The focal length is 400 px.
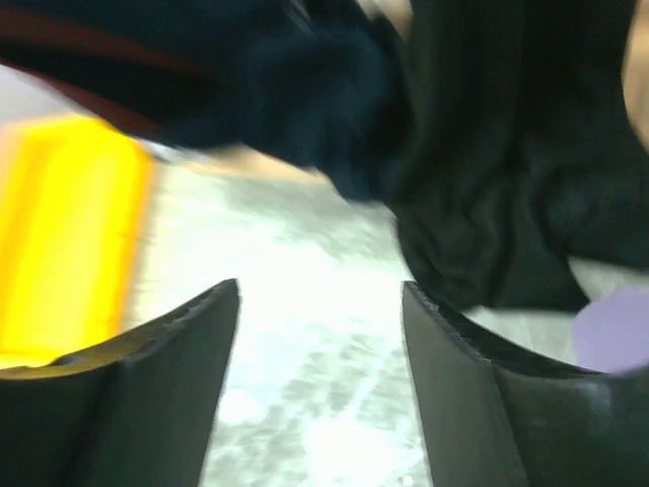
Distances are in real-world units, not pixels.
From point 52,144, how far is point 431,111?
0.675 m

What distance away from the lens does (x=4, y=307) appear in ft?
2.014

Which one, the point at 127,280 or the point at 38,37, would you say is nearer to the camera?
the point at 38,37

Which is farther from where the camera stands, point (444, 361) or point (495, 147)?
point (495, 147)

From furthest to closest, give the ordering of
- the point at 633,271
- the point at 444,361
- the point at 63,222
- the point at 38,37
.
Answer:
1. the point at 63,222
2. the point at 633,271
3. the point at 38,37
4. the point at 444,361

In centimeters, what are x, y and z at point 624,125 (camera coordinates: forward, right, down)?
(33.8, 25.1, -10.0)

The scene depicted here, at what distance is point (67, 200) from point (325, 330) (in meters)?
0.501

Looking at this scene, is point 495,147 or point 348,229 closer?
point 495,147

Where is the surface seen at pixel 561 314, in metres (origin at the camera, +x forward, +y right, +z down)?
(0.379, 0.220, 0.070)

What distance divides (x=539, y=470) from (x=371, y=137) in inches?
14.01

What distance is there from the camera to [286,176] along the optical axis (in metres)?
0.502

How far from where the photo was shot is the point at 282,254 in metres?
0.495

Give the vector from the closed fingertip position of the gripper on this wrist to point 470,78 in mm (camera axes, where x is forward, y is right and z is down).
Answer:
(146, 108, -140)

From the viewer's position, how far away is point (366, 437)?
40.4 cm

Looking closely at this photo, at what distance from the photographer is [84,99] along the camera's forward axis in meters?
0.278

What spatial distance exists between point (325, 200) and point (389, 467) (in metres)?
0.302

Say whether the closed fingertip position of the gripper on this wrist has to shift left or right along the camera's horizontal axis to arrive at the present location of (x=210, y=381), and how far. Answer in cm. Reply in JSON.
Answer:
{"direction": "left", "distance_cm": 3.0}

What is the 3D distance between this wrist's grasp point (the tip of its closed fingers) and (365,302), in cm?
30.2

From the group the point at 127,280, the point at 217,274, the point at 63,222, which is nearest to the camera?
the point at 217,274

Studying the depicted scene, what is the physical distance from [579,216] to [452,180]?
113 millimetres

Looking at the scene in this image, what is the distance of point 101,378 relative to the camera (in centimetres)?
6.4

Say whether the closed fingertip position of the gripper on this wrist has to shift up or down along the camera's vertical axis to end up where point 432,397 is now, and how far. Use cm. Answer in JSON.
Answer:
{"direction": "down", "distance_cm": 2.2}

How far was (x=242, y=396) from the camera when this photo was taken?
0.459 metres

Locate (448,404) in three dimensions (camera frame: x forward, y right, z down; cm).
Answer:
(8.9, 2.6, 3.6)

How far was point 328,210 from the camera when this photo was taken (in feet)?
1.614

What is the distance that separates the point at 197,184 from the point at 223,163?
0.078 meters

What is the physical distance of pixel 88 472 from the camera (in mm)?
65
